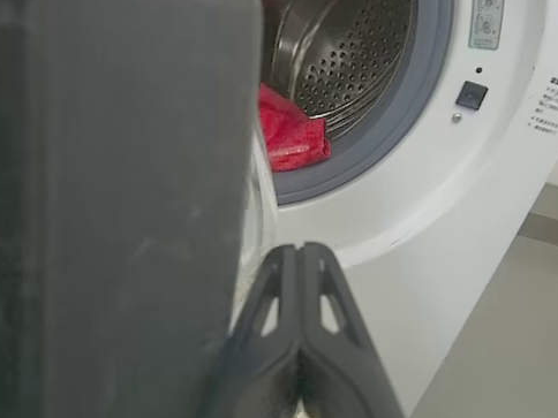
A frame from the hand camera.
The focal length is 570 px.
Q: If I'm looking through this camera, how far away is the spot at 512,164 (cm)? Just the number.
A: 49.1
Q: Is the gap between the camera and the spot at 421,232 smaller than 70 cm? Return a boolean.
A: true
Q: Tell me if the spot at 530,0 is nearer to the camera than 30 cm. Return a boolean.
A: false
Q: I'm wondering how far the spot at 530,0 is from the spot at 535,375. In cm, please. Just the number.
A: 73.9
